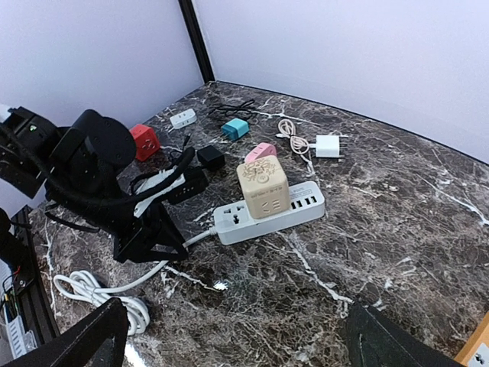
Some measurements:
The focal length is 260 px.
If the image is given a quarter turn clockwise, would the coil at column 84, row 287 end up below or above the white charger at column 330, row 145?
Answer:
Above.
If objects were handed over in order from the top of the image to the bottom, which of the white charger at column 330, row 145 or the white power strip at column 269, row 225 would be handed over first?
Answer:
The white charger.
Which appears later when sweeping across the photo from left to right, the coil at column 84, row 287 or the beige cube plug at column 263, row 187?
Answer:
The beige cube plug.
If this photo were printed as a transparency, would the white charger at column 330, row 145 appear on the left or right when viewed face-up?
Answer:
Right.
If the gripper ignored the item closer to the image's bottom edge, which of the coil at column 84, row 287 or the white charger at column 330, row 145 would it pick?
Answer:
The white charger.
